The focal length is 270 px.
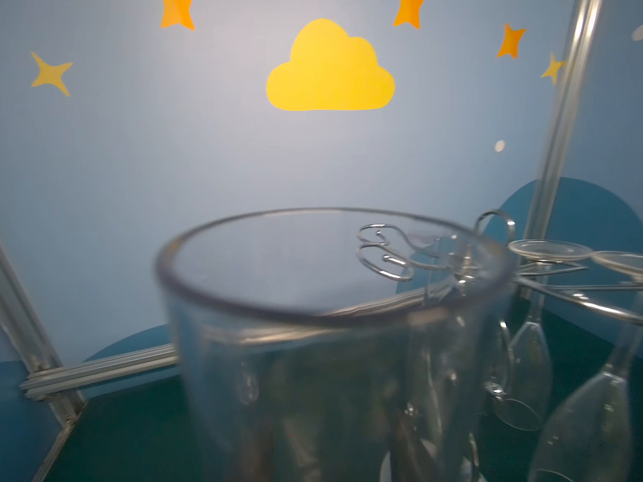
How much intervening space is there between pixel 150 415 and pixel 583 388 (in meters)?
0.629

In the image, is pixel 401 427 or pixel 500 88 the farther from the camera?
pixel 500 88

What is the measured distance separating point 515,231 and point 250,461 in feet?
2.814

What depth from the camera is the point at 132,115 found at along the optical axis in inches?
17.79

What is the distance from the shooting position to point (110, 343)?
1.754ft

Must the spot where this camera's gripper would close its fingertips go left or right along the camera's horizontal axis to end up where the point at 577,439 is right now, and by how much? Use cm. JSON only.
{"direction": "right", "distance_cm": 21.7}

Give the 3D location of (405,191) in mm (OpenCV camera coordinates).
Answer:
(195, -103, 636)

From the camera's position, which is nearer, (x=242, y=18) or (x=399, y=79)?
(x=242, y=18)

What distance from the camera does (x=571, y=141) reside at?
0.667 m

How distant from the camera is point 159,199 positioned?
0.494 meters

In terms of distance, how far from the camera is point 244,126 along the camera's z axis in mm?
501

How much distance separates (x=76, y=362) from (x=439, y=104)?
891 millimetres

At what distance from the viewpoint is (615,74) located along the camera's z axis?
0.590m

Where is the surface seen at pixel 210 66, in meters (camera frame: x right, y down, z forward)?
(-0.178, -0.259, 0.464)

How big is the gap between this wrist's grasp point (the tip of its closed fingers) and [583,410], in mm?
258

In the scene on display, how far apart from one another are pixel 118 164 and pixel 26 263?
0.734 feet

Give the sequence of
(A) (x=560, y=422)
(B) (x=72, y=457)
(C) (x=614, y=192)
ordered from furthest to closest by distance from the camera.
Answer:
1. (C) (x=614, y=192)
2. (B) (x=72, y=457)
3. (A) (x=560, y=422)

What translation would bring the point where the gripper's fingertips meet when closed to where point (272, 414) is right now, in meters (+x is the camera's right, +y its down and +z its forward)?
(-0.048, 0.098, 0.161)

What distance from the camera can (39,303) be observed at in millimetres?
481

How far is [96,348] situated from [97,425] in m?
0.134

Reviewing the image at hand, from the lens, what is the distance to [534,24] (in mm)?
614

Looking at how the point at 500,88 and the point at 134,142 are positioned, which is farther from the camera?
the point at 500,88

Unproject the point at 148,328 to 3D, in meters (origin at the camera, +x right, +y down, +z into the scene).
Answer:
(-0.357, 0.169, 0.548)

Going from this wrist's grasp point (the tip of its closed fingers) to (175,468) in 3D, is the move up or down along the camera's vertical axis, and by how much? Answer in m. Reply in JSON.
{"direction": "down", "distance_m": 0.267}

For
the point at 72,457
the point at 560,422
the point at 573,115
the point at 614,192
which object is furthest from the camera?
the point at 573,115

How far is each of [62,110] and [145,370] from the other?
0.428 meters

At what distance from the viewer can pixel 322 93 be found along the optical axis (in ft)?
1.718
